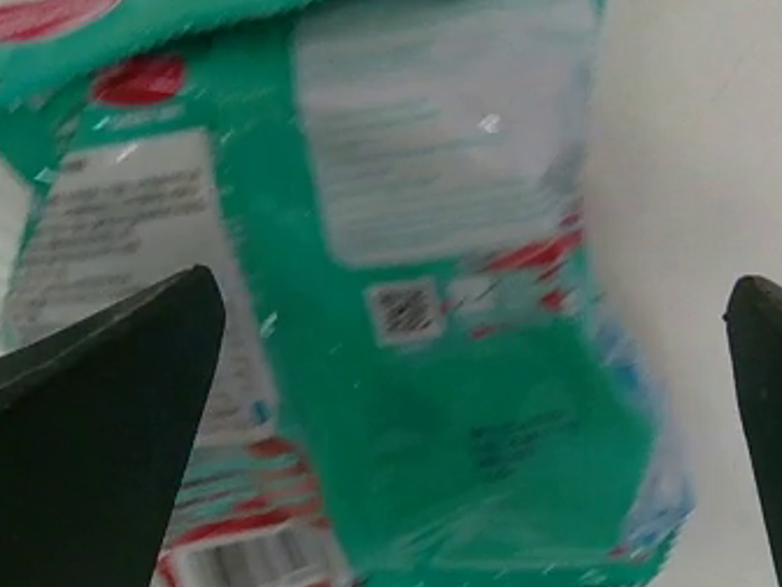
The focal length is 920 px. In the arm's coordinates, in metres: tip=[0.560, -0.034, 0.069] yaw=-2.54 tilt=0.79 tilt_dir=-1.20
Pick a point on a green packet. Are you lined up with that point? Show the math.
Green packet: pixel (434, 429)
Spot straight below the gripper: (457, 276)
Gap right in the image ≈ -0.004 m
Gap up in the image ≈ -0.030 m
Image right, in the arm's axes = (cos(yaw), sin(yaw)) = (cos(-2.54), sin(-2.54)) = (-0.824, -0.566)
Image up, in the arm's axes = (-sin(yaw), cos(yaw)) = (0.566, -0.824)
Move = gap right × image right + gap up × image up = -0.004 × (-0.824, -0.566) + (-0.030) × (0.566, -0.824) = (-0.014, 0.027) m
Goal = tip + move = (0.560, -0.034) + (-0.014, 0.027) = (0.546, -0.007) m
Distance to move = √((-0.014)² + 0.027²) = 0.030 m
Lined up (within 0.02 m)? 0.030 ≥ 0.02, so no
